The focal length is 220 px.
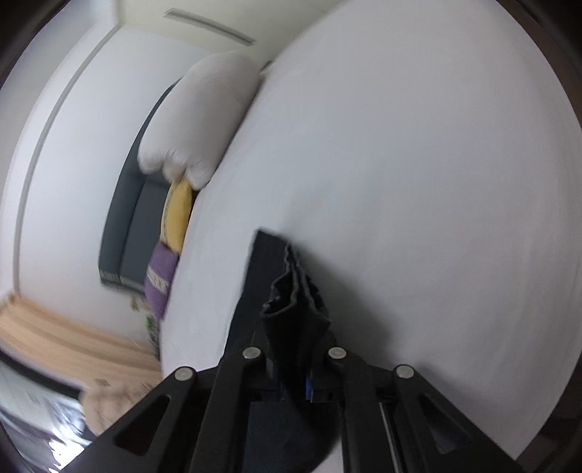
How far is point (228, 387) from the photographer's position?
0.061 m

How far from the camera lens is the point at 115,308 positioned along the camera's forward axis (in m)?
1.926

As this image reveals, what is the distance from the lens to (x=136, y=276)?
181.4cm

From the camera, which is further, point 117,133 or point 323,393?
point 117,133

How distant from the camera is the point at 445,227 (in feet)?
0.364

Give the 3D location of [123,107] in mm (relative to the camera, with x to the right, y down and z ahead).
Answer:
(-1663, -1436, 1437)

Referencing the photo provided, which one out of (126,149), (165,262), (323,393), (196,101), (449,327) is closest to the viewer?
(323,393)

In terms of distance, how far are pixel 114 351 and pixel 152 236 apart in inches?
48.49

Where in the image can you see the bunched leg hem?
[291, 291]

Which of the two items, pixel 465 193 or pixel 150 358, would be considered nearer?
pixel 465 193

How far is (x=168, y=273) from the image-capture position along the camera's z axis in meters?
1.182

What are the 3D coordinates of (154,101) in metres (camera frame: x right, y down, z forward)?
(-1.341, -1.479, 1.570)

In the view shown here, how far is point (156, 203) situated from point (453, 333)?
87.36 inches

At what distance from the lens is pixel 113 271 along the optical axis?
1681mm

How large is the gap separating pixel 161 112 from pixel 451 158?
1045 millimetres

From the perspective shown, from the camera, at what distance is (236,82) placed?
0.792 meters

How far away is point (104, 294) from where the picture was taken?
1.832 meters

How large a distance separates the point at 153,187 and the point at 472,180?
2.225 meters
